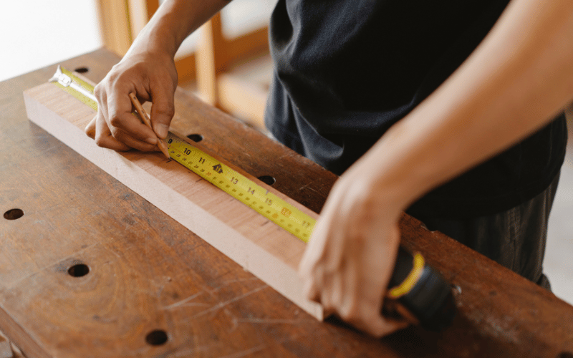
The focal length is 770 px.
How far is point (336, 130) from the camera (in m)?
0.956
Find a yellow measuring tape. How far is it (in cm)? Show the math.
Location: (210, 170)
Endpoints: (54, 75), (311, 230)
Apparent span = √((311 - 54)² + (230 - 75)²) = 300 px
Actual span ≈ 34.8 cm
Depth = focal length × actual span / apparent span = 770 × 34.8 / 300 = 89.3 cm
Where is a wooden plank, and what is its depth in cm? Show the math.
Location: (183, 197)
Endpoints: (24, 94), (321, 308)
Apparent span = √((321 - 24)² + (308 - 94)²) = 366 px
Actual span ≈ 41.3 cm
Depth = focal length × actual span / apparent span = 770 × 41.3 / 366 = 86.9 cm
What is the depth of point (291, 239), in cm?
80.5
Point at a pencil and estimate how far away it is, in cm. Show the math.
Location: (148, 123)
Endpoints: (129, 93), (169, 157)
Apparent span = √((169 - 129)² + (157 - 93)²) = 75 px
Actual span ≈ 9.1 cm
Depth = focal length × actual span / apparent span = 770 × 9.1 / 75 = 93.4 cm
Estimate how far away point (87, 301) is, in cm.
77.8
